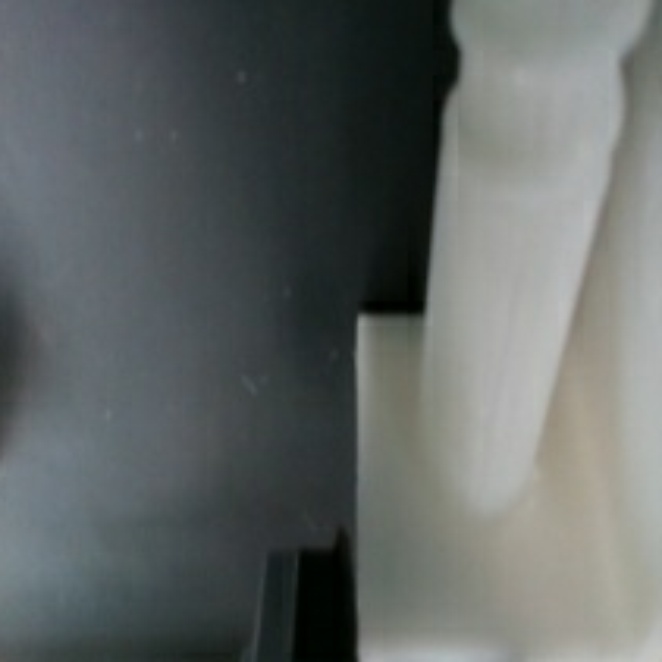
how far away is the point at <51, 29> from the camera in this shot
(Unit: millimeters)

61

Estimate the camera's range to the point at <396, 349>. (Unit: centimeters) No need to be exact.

7

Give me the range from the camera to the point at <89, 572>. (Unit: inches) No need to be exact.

5

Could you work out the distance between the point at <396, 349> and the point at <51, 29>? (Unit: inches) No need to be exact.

2

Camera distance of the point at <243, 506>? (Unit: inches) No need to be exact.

4

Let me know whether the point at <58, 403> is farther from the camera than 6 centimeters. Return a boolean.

True

